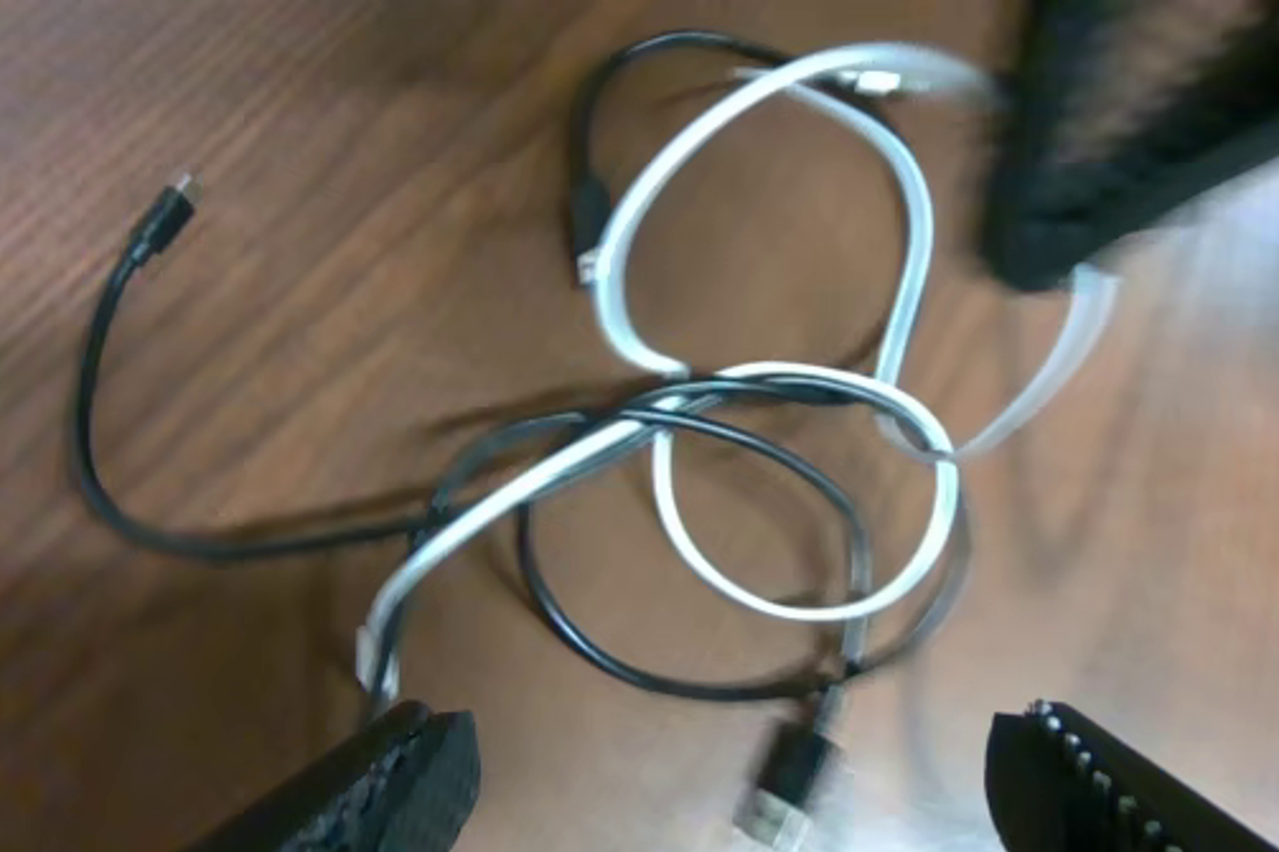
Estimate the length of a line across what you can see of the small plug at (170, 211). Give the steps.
Real size ≈ 3.3 cm
Endpoints: (132, 261), (195, 180)
Apparent size = √((195 − 132)² + (261 − 180)²) = 103 px
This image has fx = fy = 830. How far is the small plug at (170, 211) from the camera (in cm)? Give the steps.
Depth = focal length × real size ÷ apparent size = 830 × 3.3 ÷ 103 = 26.6 cm
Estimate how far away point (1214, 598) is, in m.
0.297
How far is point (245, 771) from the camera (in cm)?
20.9
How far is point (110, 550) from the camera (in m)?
0.220
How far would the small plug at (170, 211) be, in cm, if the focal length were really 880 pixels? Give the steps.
Depth = focal length × real size ÷ apparent size = 880 × 3.3 ÷ 103 = 28.2 cm
